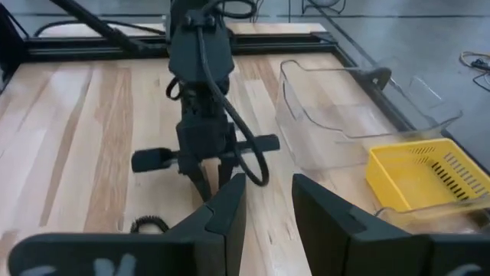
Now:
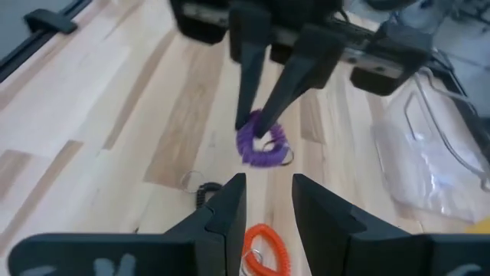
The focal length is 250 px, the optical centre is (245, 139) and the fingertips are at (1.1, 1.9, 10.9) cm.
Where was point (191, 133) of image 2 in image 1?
[116, 183]
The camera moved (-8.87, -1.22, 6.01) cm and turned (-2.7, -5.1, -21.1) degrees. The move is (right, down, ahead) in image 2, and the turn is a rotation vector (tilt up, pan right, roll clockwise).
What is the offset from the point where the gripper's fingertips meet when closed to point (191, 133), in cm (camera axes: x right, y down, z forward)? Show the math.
In image 1: (116, 183)
Lens distortion: small
Corrected for the turn = (116, 183) rotated by (2.7, 5.1, 21.1) degrees = (138, 127)
Parallax in x = 138 - 191 = -53 px
Pixels from centre = 138 - 245 = -107 px
Depth = (focal length · move right - pixels from centre · move ahead) / parallax = (250 · (-8.87) - (-107) · 6.01) / (-53) = (-2217.5 - (-643.07)) / (-53) = -1574.43 / (-53) = 29.7 cm
Right of the camera = (x - centre x) · depth / focal length = (191 - 245) · 29.7 / 250 = -6.4 cm
Down from the camera = (y - centre y) · depth / focal length = (133 - 139) · 29.7 / 250 = -0.7 cm
From the fingertips = (right, down, depth) - fingertips = (-6.4, -0.7, 29.7) - (1.1, 1.9, 10.9) = (-7.5, -2.6, 18.8) cm
Is that point where the fingertips would close? no
